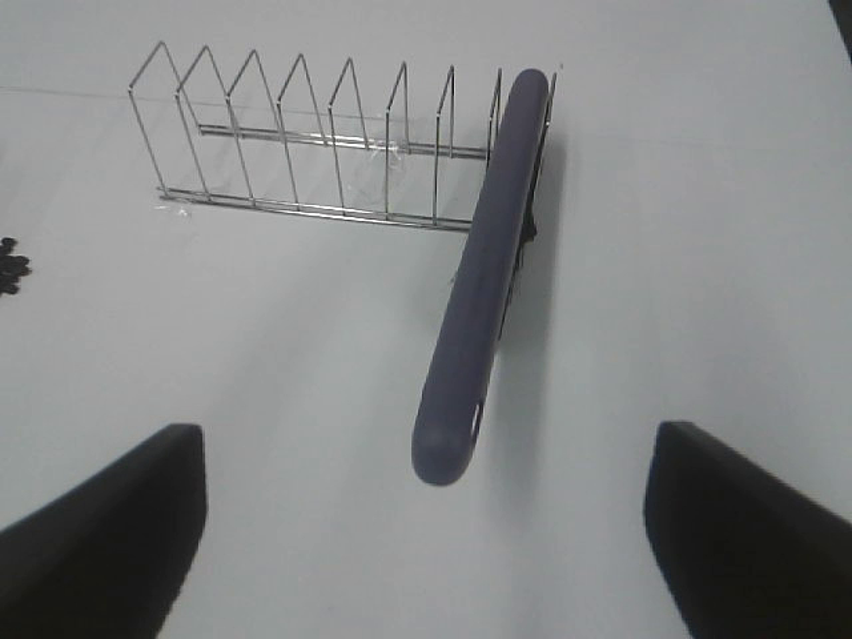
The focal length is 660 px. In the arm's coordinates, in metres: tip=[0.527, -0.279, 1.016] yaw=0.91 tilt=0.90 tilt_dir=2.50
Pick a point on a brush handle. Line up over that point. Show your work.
Brush handle: pixel (486, 278)
Going straight down, the gripper lands at: (429, 618)
Error right in the image ~ 0.030 m
Error up in the image ~ 0.142 m
Image right, in the arm's axes = (cos(yaw), sin(yaw)) = (cos(0.91), sin(0.91)) = (0.614, 0.790)
Image up, in the arm's axes = (-sin(yaw), cos(yaw)) = (-0.790, 0.614)
Move = error right * image right + error up * image up = 0.030 * (0.614, 0.790) + 0.142 * (-0.790, 0.614) = (-0.094, 0.111) m
Goal = tip + move = (0.527, -0.279) + (-0.094, 0.111) = (0.433, -0.168) m
Length of the move = sqrt((-0.094)**2 + 0.111**2) = 0.145 m
Lined up before moving (within 0.02 m)? 0.145 >= 0.02, so no
